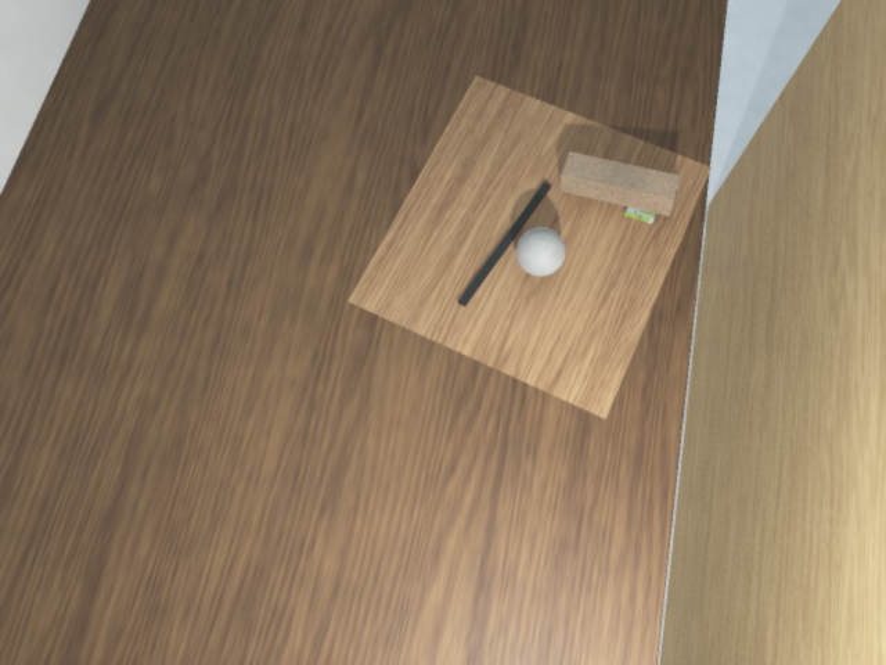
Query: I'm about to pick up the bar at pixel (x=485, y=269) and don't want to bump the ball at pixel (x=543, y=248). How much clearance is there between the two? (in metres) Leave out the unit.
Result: 0.022
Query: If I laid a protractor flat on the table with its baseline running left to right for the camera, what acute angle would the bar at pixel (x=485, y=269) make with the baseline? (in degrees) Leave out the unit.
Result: 56
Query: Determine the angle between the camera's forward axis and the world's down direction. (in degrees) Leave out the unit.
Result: 20
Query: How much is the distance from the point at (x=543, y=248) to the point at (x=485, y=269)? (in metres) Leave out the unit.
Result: 0.095
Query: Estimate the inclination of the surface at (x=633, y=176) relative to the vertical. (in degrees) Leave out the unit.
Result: 82
